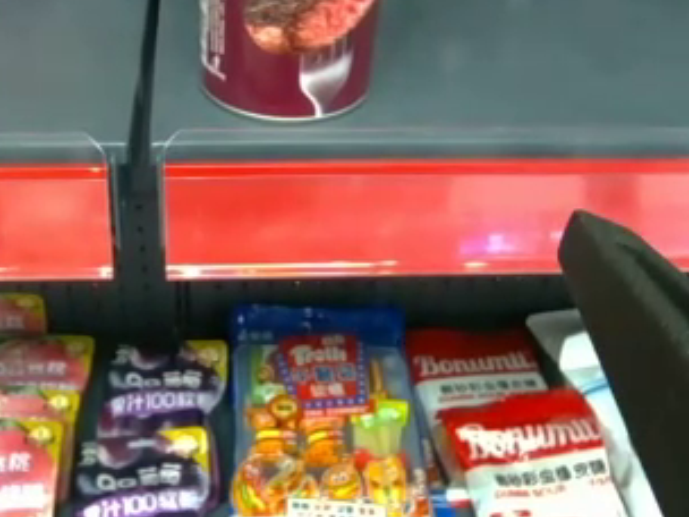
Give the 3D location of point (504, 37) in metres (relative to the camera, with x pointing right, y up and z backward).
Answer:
(0.065, 0.092, -0.324)

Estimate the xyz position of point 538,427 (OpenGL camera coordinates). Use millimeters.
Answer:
(154, -138, -632)

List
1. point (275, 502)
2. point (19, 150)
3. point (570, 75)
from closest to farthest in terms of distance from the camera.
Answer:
point (19, 150) → point (570, 75) → point (275, 502)

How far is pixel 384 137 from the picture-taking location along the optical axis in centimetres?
25.3

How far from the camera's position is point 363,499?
57.4 cm

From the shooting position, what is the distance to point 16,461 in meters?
0.549

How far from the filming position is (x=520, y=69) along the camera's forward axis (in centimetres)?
30.0

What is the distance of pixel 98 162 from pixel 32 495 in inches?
15.77

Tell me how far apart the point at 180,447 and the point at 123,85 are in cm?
40.1

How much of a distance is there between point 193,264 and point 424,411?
1.451ft

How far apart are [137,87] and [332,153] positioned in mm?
83

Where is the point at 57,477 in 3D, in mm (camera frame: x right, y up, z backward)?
(-225, -174, -554)

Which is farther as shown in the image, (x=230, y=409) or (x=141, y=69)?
(x=230, y=409)

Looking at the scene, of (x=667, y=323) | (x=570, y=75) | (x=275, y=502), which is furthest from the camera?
(x=275, y=502)

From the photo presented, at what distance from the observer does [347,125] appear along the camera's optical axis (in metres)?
0.256

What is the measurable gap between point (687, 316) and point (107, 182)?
0.603 ft

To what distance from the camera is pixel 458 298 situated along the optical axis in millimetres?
754

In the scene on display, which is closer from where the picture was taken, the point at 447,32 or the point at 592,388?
the point at 447,32

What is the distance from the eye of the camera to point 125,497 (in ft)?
1.845

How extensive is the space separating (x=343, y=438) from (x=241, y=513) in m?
0.107

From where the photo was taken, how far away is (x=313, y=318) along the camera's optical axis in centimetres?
68.8

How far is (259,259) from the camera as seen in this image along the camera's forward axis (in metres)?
0.257

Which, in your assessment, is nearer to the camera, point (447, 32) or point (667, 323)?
point (667, 323)
